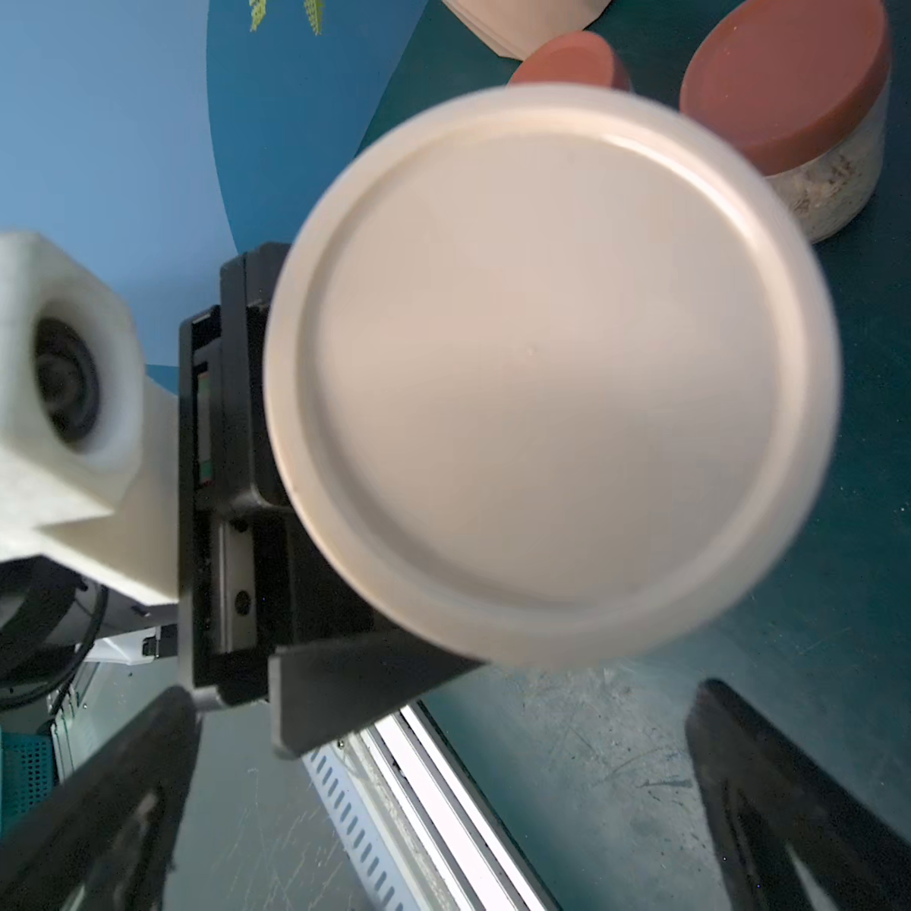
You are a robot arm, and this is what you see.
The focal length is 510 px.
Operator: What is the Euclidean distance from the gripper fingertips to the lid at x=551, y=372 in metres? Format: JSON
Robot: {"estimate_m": 0.067}
